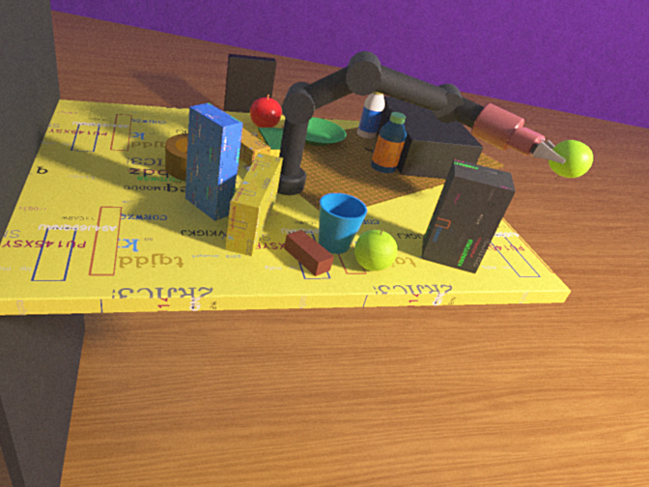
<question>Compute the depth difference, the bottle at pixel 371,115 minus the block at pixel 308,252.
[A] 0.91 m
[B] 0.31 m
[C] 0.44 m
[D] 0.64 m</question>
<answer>C</answer>
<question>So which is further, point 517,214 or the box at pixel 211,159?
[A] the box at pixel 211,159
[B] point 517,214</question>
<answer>B</answer>
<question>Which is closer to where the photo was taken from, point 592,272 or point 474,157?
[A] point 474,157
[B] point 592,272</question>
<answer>A</answer>
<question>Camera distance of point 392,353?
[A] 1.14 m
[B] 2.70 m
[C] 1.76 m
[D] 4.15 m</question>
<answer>C</answer>
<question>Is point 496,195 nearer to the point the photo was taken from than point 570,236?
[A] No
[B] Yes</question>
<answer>B</answer>
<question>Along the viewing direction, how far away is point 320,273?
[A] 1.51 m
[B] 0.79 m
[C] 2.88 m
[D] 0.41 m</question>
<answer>B</answer>
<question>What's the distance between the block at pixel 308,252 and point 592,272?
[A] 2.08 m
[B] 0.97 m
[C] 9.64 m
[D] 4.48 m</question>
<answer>A</answer>
